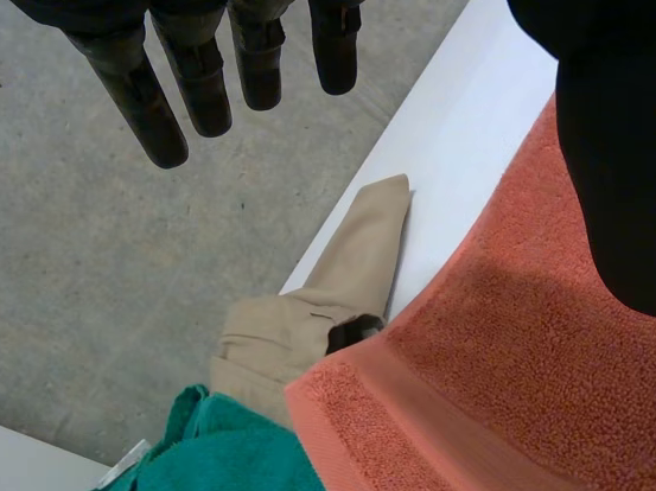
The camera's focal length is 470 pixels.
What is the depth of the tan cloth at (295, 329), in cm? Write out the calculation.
True size ≈ 19.5 cm
Edges: (232, 396), (406, 212)
Size in pixels = sqrt((406 - 232)^2 + (396 - 212)^2) = 253 px
Distance from the camera = focal length * true size / size in pixels = 470 * 19.5 / 253 = 36.2 cm
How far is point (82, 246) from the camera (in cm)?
52.8
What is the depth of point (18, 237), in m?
0.505
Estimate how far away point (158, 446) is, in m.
0.336
